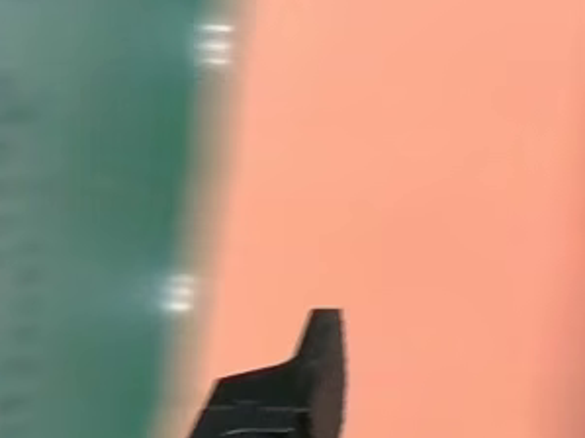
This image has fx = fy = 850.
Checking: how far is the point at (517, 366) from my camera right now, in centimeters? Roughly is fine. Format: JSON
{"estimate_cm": 31}
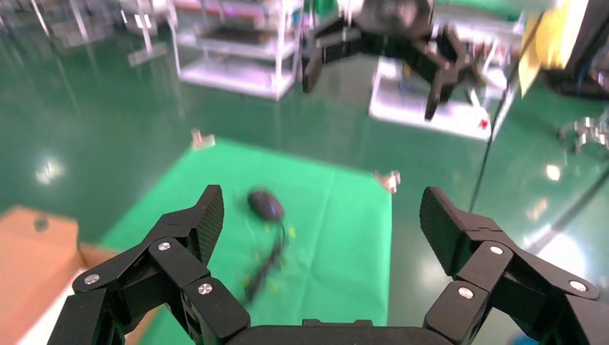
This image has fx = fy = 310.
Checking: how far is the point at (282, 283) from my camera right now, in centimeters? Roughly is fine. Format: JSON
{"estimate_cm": 60}
